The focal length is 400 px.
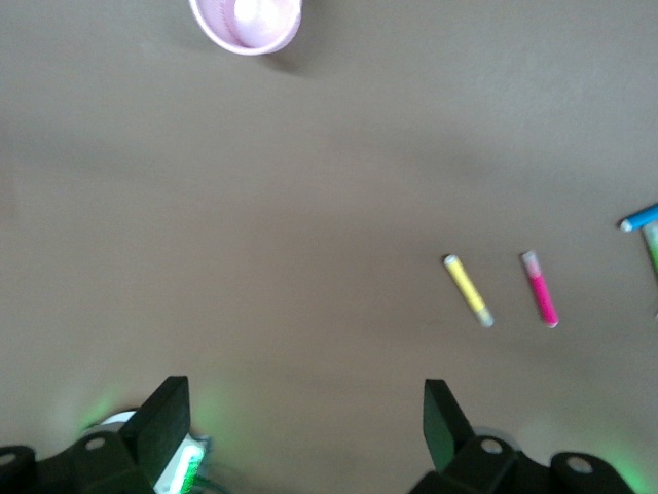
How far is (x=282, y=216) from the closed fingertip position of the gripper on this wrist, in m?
0.356

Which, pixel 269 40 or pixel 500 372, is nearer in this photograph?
pixel 269 40

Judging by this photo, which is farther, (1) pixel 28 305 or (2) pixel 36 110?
(1) pixel 28 305

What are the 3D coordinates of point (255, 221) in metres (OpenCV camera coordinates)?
(-0.096, -0.037, 0.502)

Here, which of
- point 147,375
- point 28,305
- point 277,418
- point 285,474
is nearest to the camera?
point 28,305

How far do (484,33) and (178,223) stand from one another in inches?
16.29

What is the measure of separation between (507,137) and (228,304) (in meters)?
0.416

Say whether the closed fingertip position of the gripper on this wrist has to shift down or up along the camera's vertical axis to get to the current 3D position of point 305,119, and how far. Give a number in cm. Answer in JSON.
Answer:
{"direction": "up", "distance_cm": 21.1}

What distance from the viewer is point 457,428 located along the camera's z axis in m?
0.116

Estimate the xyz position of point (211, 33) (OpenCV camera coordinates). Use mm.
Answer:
(-101, -182, 330)

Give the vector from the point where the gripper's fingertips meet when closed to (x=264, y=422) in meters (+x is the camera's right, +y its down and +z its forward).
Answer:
(-0.100, 0.218, 0.488)

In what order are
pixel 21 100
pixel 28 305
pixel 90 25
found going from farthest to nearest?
1. pixel 28 305
2. pixel 21 100
3. pixel 90 25

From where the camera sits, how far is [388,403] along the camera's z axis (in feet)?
2.115

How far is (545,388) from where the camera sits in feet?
2.120

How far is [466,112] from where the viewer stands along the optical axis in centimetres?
45.5

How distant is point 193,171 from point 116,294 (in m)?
0.212

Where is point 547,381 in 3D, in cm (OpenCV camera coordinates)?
(34.9, 21.0, 64.0)

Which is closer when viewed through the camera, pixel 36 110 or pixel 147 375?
pixel 36 110

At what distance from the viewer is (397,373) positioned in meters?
0.618

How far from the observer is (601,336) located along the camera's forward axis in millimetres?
605

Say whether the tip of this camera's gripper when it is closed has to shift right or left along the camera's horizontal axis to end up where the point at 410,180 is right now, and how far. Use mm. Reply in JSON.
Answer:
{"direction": "right", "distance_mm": 106}

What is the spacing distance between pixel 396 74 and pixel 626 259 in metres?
0.413

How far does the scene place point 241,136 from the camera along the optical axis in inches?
17.96

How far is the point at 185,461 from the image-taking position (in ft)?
2.084

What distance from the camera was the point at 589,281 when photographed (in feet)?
1.845

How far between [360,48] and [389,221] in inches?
7.98

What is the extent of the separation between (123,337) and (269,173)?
326 mm
